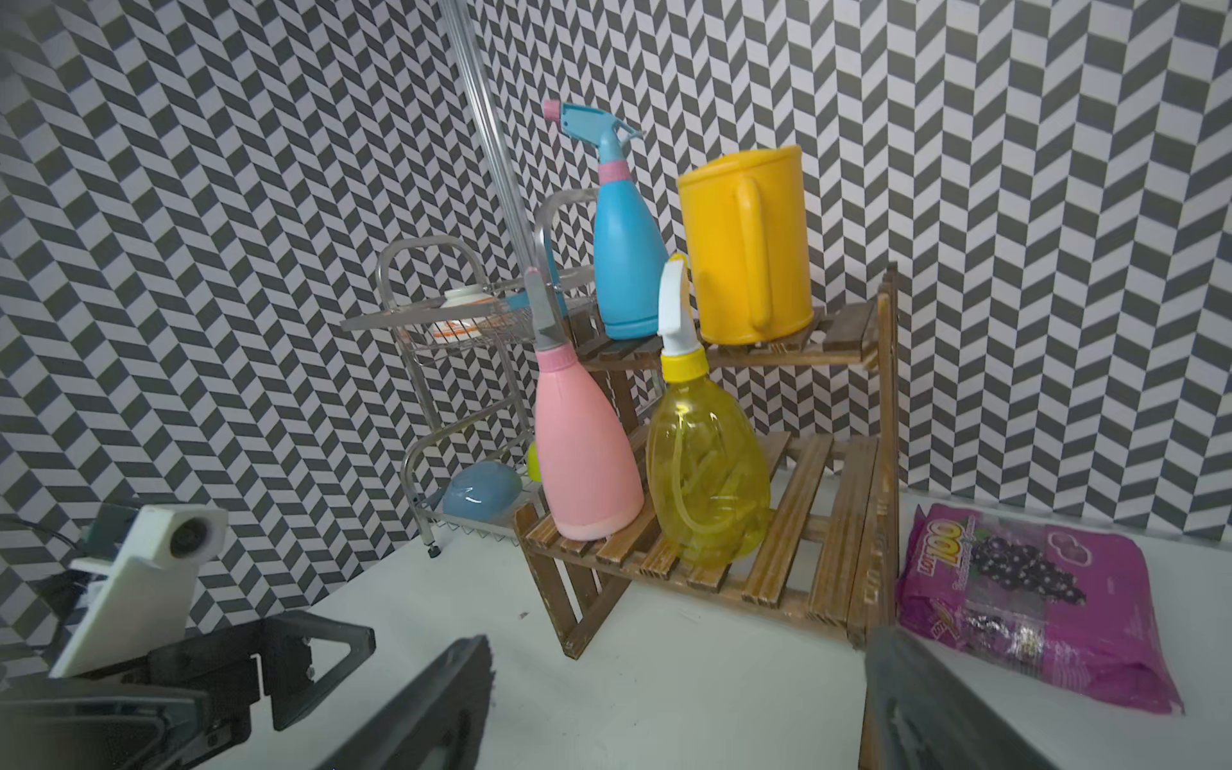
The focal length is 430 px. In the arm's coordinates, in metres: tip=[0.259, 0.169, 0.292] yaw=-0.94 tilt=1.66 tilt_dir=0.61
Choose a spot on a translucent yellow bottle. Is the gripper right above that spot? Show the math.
Translucent yellow bottle: pixel (707, 479)
Where the gripper would land: below the image
Gap right in the image: about 0.020 m
Gap up in the image: about 0.186 m
Image right, in the arm's axes = (cos(yaw), sin(yaw)) = (cos(-0.94), sin(-0.94)) = (0.590, -0.808)
Image up, in the arm's axes = (-sin(yaw), cos(yaw)) = (0.808, 0.590)
Move = gap right * image right + gap up * image up = 0.020 * (0.590, -0.808) + 0.186 * (0.808, 0.590) = (0.162, 0.094) m
Target = tip + move = (0.259, 0.169) + (0.162, 0.094) = (0.421, 0.263) m
Length of the move = sqrt(0.162^2 + 0.094^2) = 0.187 m
Lined up (within 0.02 m)? 0.187 >= 0.02, so no
